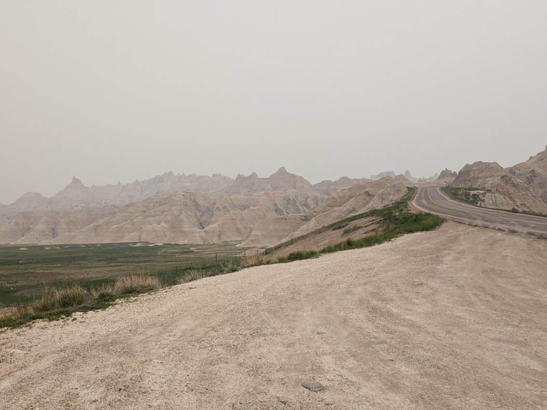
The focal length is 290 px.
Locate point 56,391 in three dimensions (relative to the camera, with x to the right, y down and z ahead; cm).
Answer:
(-377, 324, 501)

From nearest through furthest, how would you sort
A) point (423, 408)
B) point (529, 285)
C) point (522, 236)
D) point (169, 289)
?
point (423, 408) → point (529, 285) → point (169, 289) → point (522, 236)

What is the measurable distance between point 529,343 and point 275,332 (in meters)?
5.00

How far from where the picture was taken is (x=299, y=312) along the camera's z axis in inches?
324

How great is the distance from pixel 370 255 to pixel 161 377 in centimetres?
1261

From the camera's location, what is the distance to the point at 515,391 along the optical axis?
14.2 ft

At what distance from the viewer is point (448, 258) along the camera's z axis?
13194mm

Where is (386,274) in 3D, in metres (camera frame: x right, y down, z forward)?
(4.34, 2.71, 11.36)

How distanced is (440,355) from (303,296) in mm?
4679

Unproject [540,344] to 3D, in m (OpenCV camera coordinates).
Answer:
(5.06, 2.66, 5.71)

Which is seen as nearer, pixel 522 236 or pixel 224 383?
pixel 224 383

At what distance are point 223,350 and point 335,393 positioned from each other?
102 inches

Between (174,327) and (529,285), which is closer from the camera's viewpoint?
(174,327)

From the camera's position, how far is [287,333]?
22.3 feet

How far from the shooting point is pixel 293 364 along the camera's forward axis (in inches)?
212

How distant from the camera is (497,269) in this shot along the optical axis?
1103 cm

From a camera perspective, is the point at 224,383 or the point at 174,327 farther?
the point at 174,327

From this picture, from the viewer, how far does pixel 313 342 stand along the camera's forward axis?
6.26 meters

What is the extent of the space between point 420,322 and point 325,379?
10.8 feet

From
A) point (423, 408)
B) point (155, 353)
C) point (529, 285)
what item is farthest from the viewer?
point (529, 285)

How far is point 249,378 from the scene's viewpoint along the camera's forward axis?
500cm

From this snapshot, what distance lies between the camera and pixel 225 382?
16.2 feet

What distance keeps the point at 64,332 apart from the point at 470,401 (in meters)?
9.50
